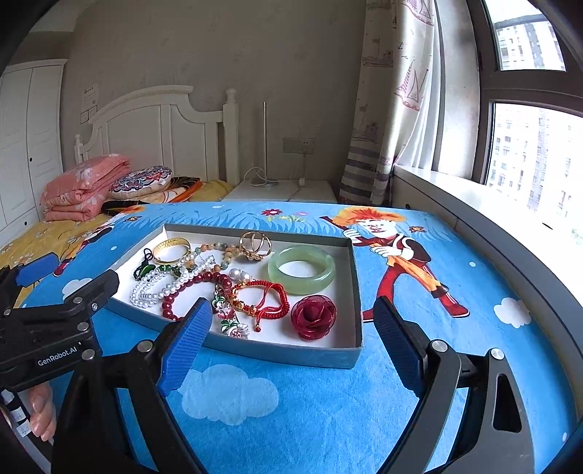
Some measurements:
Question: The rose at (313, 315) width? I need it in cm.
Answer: 4.1

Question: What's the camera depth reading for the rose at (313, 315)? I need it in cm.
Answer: 18.5

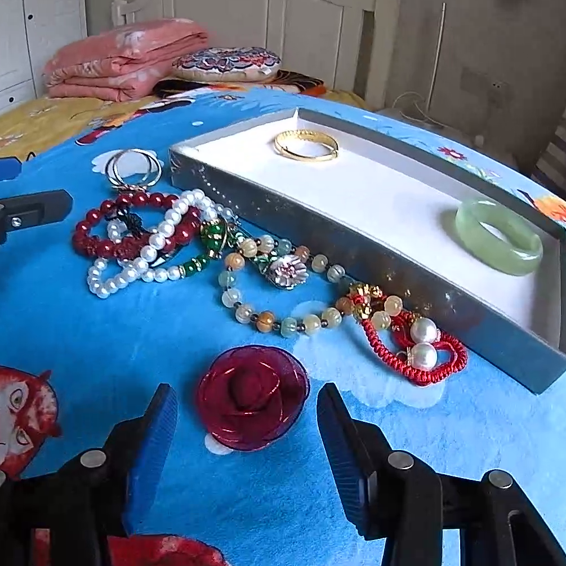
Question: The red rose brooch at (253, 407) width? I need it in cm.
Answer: 3.6

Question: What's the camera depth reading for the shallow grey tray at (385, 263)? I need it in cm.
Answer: 16.5

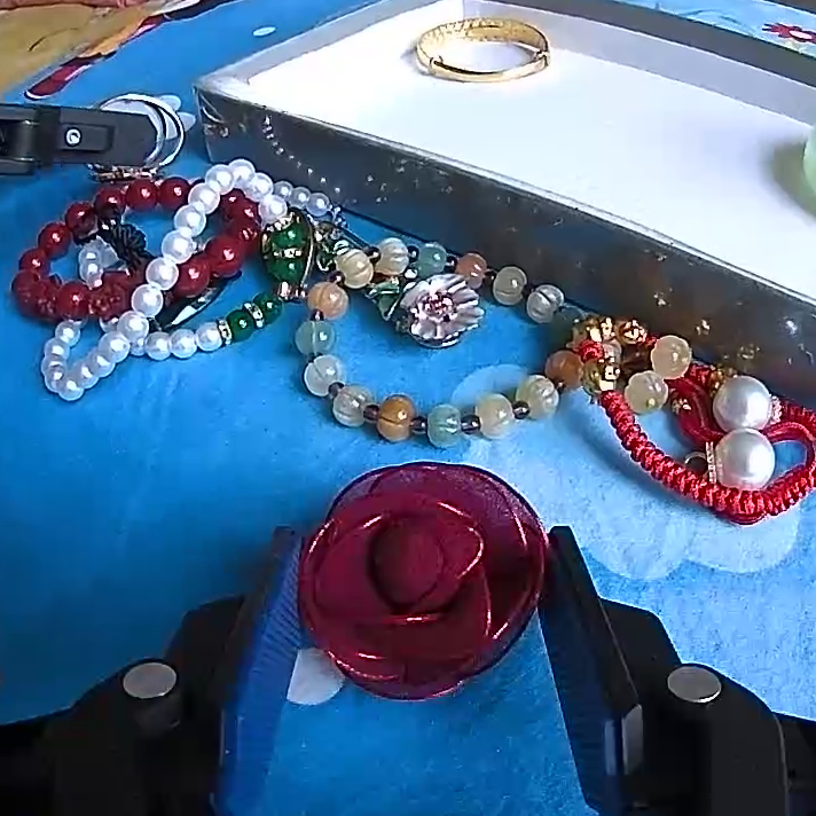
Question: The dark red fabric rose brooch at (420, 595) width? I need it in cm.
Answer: 3.7

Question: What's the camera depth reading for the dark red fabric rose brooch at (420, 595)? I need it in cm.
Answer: 10.6

